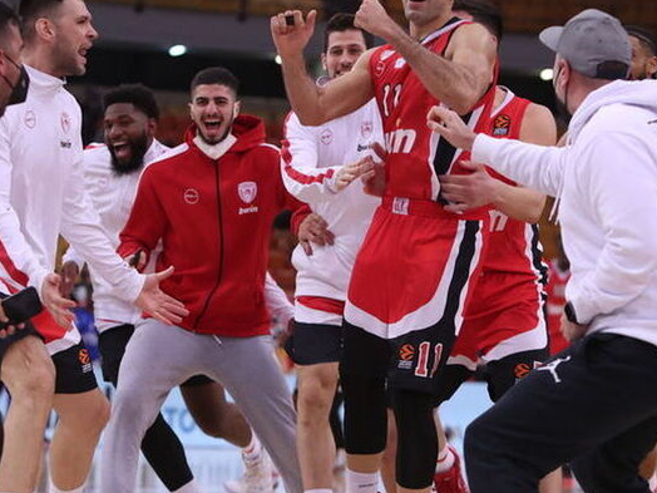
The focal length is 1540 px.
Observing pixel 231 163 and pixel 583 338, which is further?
pixel 231 163

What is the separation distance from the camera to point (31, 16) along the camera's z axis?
7.37 meters

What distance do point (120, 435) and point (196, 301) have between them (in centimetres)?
79

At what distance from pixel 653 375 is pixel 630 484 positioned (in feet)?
1.96

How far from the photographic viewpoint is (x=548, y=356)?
286 inches

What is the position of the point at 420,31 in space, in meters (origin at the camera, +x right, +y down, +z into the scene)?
(0.40, -0.94, 6.73)

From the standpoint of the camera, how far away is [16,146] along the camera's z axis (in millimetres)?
6944

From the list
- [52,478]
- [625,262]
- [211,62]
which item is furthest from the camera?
[211,62]

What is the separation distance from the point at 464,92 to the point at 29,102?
2096 millimetres

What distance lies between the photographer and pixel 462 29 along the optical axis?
21.5 feet

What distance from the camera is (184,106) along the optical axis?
25828 millimetres

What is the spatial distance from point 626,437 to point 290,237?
17.6 m

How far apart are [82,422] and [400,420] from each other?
1684 mm

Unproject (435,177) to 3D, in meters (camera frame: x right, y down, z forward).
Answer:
(0.45, -0.29, 6.53)

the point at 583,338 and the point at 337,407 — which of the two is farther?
the point at 337,407

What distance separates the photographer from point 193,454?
49.0 feet

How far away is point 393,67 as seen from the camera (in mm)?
6662

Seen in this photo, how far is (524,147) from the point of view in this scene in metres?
5.61

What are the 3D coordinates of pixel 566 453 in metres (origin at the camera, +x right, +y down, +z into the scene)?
(0.79, 0.69, 5.14)

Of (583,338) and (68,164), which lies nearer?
(583,338)

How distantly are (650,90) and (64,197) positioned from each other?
9.99 ft

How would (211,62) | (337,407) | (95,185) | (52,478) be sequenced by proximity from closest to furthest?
(52,478) → (95,185) → (337,407) → (211,62)

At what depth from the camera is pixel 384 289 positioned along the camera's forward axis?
659 cm
